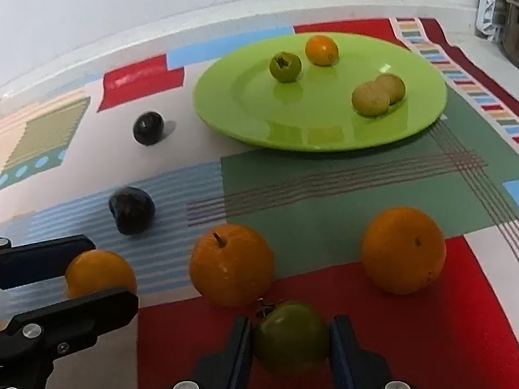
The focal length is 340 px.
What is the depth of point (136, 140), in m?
0.257
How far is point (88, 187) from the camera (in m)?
0.238
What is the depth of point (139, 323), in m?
0.164
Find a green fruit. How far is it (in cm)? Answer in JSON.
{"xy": [292, 333], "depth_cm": 10.8}
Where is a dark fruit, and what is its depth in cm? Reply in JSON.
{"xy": [133, 208], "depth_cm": 18.7}
